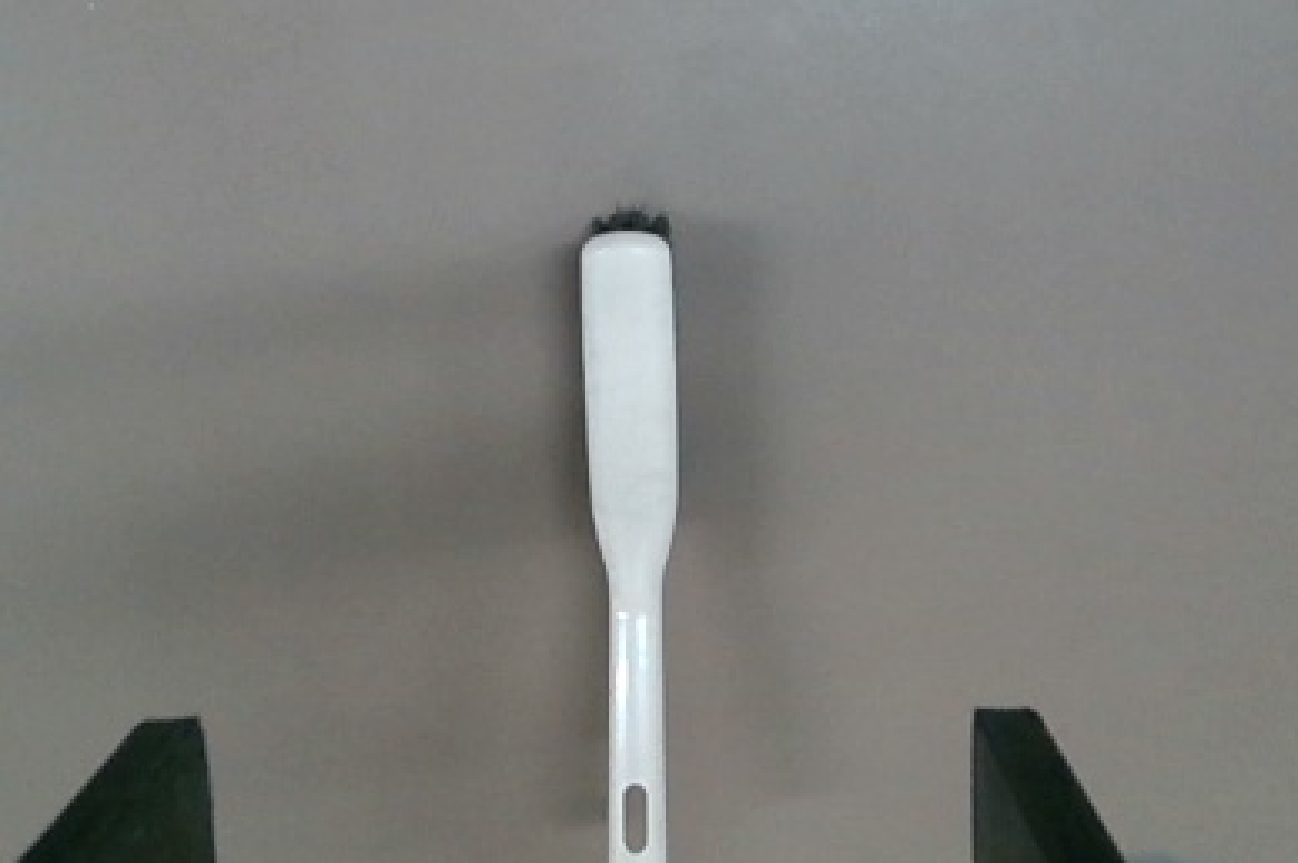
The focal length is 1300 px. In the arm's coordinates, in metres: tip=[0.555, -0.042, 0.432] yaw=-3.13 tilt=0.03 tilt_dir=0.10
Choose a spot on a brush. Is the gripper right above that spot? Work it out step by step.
Brush: pixel (627, 282)
Going straight down, the gripper lands at: (668, 295)
Offset right in the image ≈ -0.017 m
Offset up in the image ≈ 0.006 m
Image right, in the arm's axes = (cos(yaw), sin(yaw)) = (cos(-3.13), sin(-3.13)) = (-1.000, -0.012)
Image up, in the arm's axes = (-sin(yaw), cos(yaw)) = (0.012, -1.000)
Move = offset right · image right + offset up · image up = -0.017 · (-1.000, -0.012) + 0.006 · (0.012, -1.000) = (0.017, -0.006) m
Goal = tip + move = (0.555, -0.042) + (0.017, -0.006) = (0.572, -0.048) m
Distance to move = √(0.017² + (-0.006)²) = 0.018 m
Lined up (within 0.02 m)? 0.018 < 0.02, so yes
